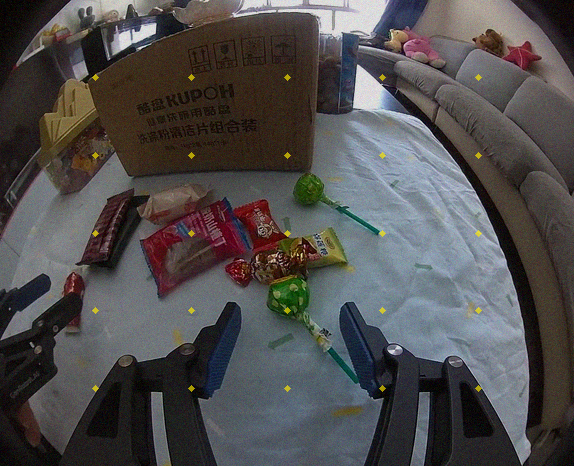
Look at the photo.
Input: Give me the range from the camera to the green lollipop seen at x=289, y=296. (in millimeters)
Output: Estimated at 116 mm.
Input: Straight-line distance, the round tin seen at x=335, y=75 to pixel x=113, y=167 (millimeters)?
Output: Roughly 363 mm.
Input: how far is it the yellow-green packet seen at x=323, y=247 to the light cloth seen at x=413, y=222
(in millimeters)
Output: It comes to 91 mm.
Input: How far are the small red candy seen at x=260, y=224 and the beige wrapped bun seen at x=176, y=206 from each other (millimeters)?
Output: Estimated: 70 mm.
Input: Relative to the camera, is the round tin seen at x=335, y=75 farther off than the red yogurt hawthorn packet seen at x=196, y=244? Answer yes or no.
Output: yes
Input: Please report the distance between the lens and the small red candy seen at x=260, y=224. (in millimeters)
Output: It's 155 mm away.
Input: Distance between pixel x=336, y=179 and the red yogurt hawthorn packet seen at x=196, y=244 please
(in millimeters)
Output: Roughly 138 mm.
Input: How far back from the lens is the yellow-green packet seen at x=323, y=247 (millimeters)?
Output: I'd say 142 mm.
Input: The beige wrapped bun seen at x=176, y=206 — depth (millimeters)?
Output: Around 154 mm.
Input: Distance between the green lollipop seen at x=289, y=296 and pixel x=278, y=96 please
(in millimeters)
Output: Close to 143 mm.
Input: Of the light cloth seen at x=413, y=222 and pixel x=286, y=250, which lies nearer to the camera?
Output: Closer: pixel x=286, y=250
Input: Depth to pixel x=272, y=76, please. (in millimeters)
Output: 125 mm or so.
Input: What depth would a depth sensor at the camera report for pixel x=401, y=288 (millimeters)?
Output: About 137 mm from the camera.
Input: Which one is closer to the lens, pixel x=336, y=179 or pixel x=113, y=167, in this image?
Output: Pixel x=336, y=179, by the look of it.
